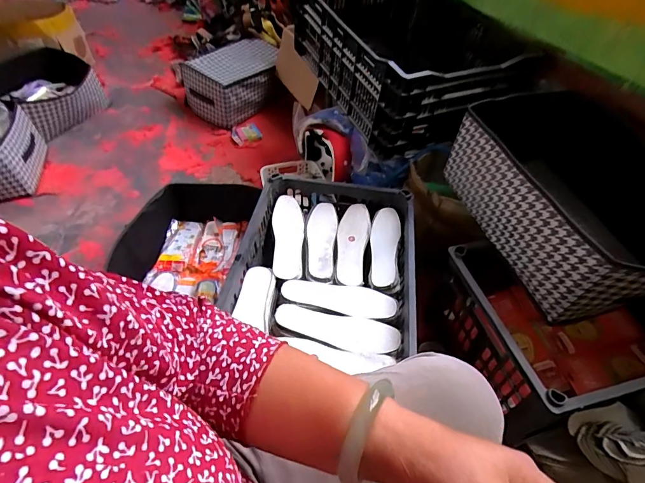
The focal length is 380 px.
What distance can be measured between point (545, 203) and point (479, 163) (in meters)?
0.171

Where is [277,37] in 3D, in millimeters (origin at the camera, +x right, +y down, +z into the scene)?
(-195, -875, 1634)

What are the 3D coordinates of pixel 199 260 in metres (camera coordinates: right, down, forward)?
(-0.334, 0.051, 1.033)

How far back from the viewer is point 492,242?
2.513 feet

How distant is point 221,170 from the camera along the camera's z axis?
1381 millimetres

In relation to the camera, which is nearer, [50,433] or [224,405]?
[50,433]

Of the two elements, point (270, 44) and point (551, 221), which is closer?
point (551, 221)

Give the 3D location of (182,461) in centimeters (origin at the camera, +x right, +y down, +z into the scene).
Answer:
(-7.9, 12.5, 21.6)

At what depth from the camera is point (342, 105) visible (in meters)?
1.080

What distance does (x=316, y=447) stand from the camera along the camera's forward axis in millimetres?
273

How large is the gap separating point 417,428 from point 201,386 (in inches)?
6.33

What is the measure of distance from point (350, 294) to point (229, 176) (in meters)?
0.785

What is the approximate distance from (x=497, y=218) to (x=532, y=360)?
1.108 ft

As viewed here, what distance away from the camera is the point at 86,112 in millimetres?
1846

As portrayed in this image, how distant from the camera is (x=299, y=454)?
0.285 m

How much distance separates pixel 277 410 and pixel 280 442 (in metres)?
0.030

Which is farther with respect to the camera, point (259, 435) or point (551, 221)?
point (551, 221)

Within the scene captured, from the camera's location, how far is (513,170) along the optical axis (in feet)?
2.227

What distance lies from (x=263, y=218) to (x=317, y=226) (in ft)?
0.411

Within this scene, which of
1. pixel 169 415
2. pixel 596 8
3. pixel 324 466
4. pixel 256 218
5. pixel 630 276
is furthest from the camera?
pixel 596 8

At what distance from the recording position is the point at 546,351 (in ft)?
2.774

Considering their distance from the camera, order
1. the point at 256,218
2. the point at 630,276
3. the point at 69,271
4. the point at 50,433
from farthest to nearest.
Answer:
the point at 256,218, the point at 630,276, the point at 69,271, the point at 50,433

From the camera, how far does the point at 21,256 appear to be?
0.195 meters
